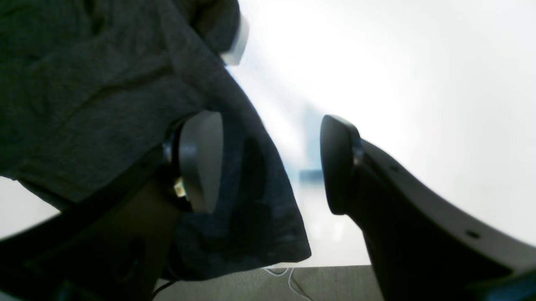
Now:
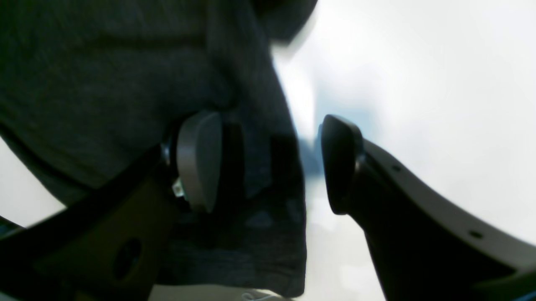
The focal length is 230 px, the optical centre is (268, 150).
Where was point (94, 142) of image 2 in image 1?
[112, 164]
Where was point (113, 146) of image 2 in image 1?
[127, 163]
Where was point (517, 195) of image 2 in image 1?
[451, 105]
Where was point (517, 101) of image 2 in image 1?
[415, 35]
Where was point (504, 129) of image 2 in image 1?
[416, 58]
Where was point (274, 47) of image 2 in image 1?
[225, 53]
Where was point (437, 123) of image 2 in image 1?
[364, 70]
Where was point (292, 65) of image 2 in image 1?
[243, 62]
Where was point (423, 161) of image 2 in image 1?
[366, 102]
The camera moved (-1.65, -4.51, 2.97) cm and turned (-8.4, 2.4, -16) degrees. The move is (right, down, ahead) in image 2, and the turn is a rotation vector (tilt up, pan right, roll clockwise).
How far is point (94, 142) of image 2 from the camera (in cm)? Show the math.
Same point in image 1: (112, 164)
Lens distortion: small
Without the rotation = (112, 164) rotated by (8.4, -2.4, 16) degrees = (102, 83)
Disparity in y = 83 - 142 = -59 px
Pixels from centre = 83 - 150 = -67 px
Depth = (focal length * move down - pixels from centre * move ahead) / disparity = (230 * (-4.51) - (-67) * 2.97) / (-59) = (-1037.3 - (-198.99)) / (-59) = -838.31 / (-59) = 14.2 cm
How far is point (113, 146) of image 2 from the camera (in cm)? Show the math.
Same point in image 1: (127, 163)
Lens distortion: small
Without the rotation = (127, 163) rotated by (8.4, -2.4, 16) degrees = (118, 87)
Disparity in y = 87 - 146 = -59 px
Pixels from centre = 87 - 150 = -63 px
Depth = (focal length * move down - pixels from centre * move ahead) / disparity = (230 * (-4.51) - (-63) * 2.97) / (-59) = (-1037.3 - (-187.11)) / (-59) = -850.19 / (-59) = 14.4 cm
